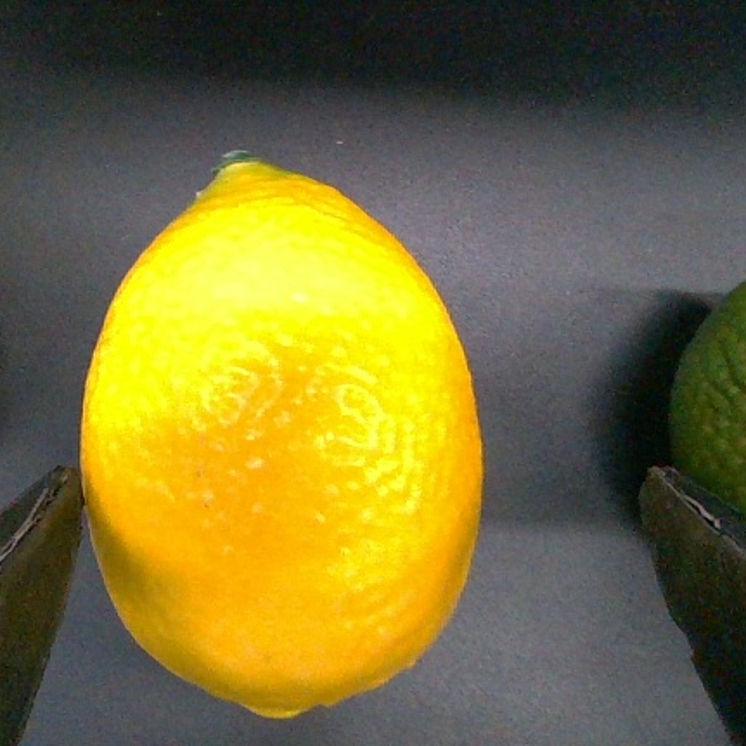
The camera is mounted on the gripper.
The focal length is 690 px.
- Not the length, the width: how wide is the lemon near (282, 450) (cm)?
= 6.0
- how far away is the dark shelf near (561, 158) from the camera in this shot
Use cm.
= 14.7
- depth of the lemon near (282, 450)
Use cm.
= 8.5
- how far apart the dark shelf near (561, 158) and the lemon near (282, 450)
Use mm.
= 99
